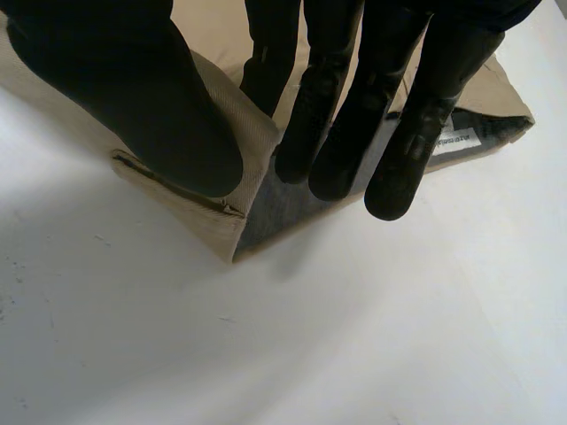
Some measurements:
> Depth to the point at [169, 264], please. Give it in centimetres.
15.2
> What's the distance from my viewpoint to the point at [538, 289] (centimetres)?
26.8
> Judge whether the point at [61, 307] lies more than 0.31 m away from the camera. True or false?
False
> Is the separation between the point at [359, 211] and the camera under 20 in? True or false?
True
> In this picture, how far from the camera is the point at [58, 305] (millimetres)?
130
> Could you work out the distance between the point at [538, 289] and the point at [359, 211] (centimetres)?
17.6
